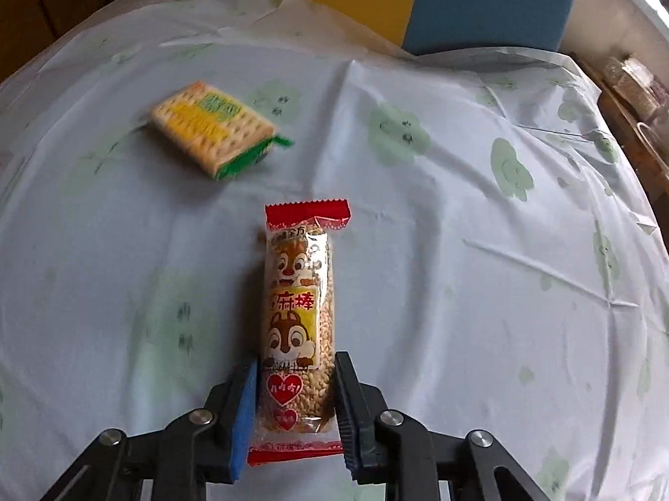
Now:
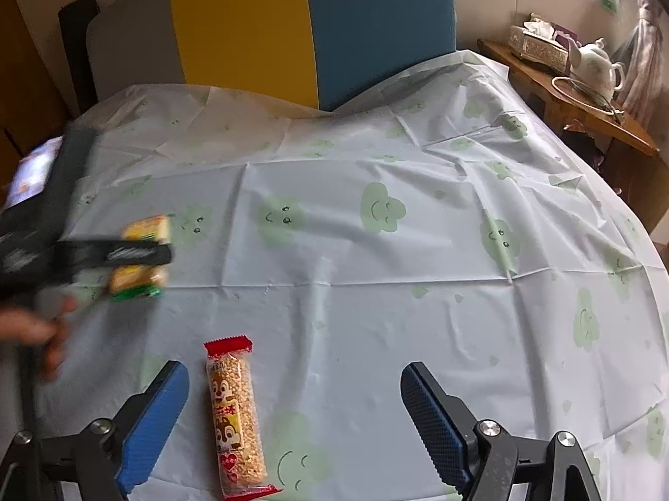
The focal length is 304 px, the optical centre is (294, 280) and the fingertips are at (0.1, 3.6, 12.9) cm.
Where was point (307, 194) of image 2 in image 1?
[431, 118]
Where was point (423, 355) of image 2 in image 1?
[538, 363]
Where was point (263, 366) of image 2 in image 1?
[362, 328]
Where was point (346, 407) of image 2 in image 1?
[458, 410]
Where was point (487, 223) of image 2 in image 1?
[598, 234]
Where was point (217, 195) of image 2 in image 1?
[309, 80]
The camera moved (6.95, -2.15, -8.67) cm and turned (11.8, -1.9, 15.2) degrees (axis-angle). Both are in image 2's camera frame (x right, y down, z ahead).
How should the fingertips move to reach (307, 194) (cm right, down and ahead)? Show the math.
Same point in image 1: (431, 118)
Lens distortion: too large to triangulate
Depth ≈ 30.6 cm
Right of the camera ≈ 1.4 cm
Down from the camera ≈ -8.9 cm
Offset = (right, down, depth) - fingertips = (1.4, -8.9, 30.6) - (0.1, 3.6, 12.9) = (1.3, -12.5, 17.7) cm
Would closing now pinch that exact spot? no
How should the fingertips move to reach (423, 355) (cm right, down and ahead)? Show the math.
Same point in image 1: (538, 363)
Lens distortion: too large to triangulate
Depth ≈ 20.6 cm
Right of the camera ≈ 9.6 cm
Down from the camera ≈ 5.6 cm
Offset = (right, down, depth) - fingertips = (9.6, 5.6, 20.6) - (0.1, 3.6, 12.9) = (9.5, 2.0, 7.7) cm
Would closing now pinch that exact spot? no
